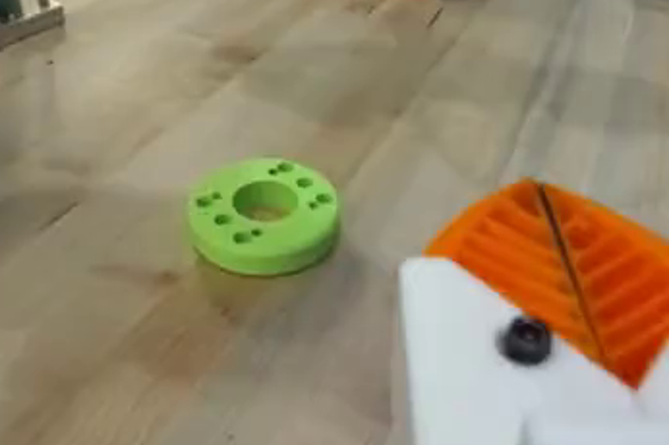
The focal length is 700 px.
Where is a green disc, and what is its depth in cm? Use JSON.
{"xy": [265, 202], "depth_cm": 42.6}
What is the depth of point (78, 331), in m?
0.35
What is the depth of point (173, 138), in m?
0.49
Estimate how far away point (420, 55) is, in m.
0.62
